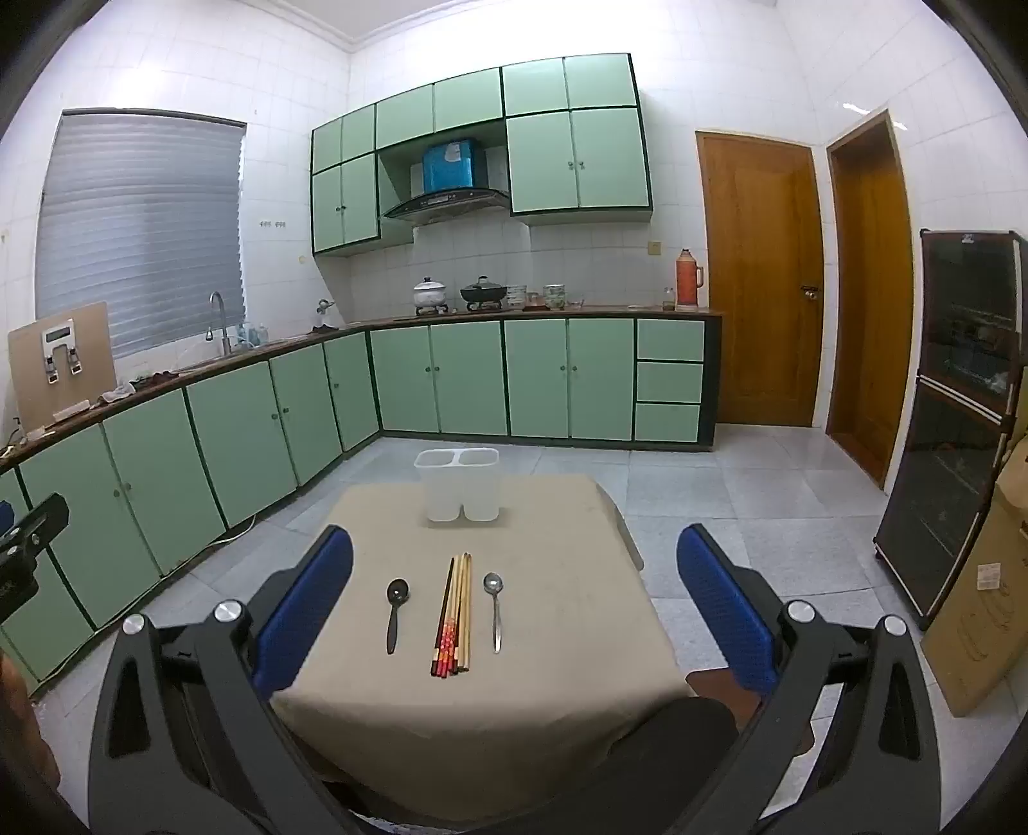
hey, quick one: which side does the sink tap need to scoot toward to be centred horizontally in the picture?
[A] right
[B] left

A

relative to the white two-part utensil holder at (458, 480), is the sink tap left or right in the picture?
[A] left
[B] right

A

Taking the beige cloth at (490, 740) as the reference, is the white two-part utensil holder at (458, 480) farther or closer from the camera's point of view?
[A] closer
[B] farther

B

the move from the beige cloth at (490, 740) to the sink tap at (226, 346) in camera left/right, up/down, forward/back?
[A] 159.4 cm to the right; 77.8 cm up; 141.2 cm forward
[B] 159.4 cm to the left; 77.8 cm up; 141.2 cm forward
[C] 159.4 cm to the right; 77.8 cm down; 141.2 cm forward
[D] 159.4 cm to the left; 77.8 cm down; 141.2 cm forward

B

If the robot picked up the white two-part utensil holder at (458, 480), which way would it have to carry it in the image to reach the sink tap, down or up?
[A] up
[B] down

A

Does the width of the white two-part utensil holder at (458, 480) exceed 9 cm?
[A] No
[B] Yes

B

